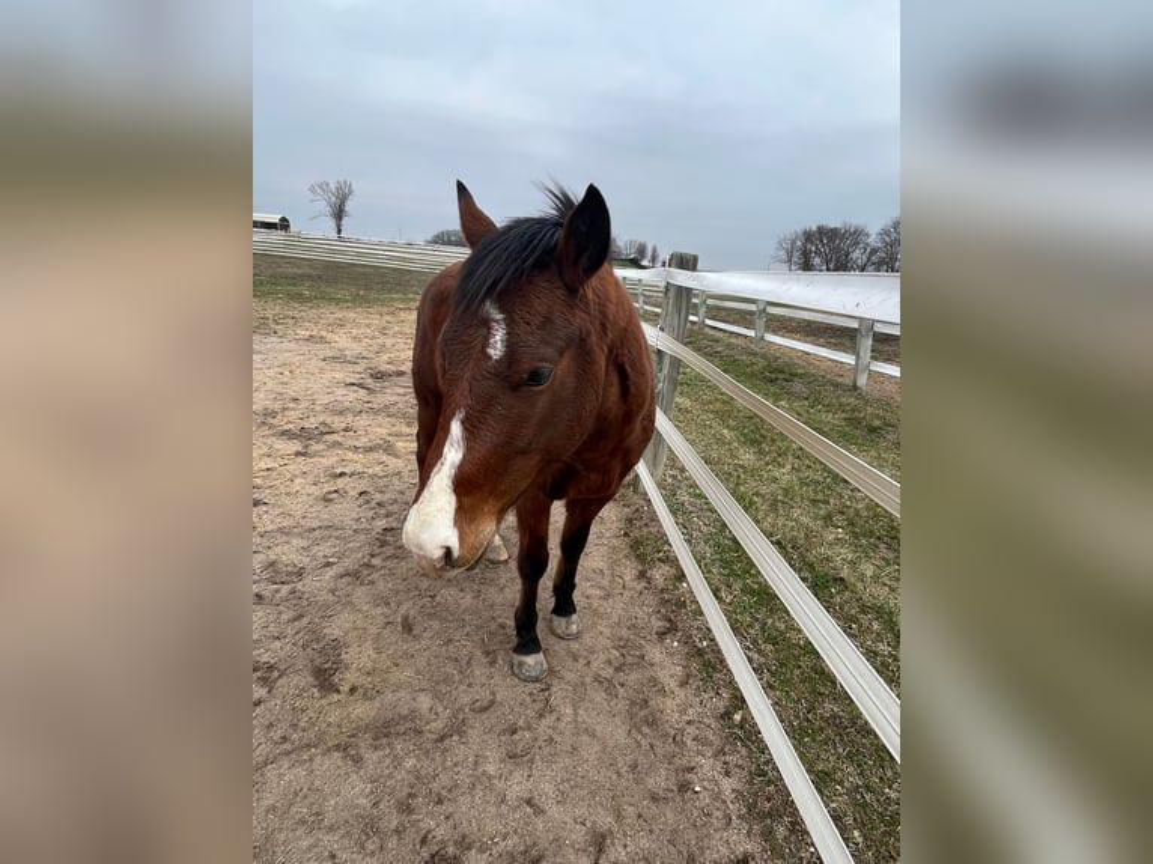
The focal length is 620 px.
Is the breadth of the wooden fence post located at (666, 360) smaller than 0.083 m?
No.
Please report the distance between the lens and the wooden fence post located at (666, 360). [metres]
3.81 m.
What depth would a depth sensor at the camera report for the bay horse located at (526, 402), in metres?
1.78 m.
